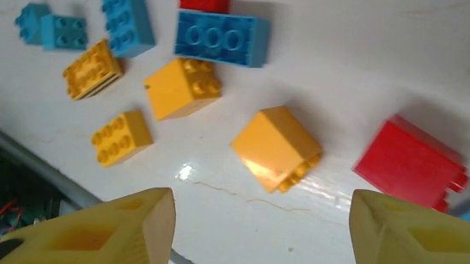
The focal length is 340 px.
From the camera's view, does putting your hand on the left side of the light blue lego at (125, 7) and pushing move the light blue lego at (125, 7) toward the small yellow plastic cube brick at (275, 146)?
yes

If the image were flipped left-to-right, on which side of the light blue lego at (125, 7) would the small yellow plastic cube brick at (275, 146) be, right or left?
left

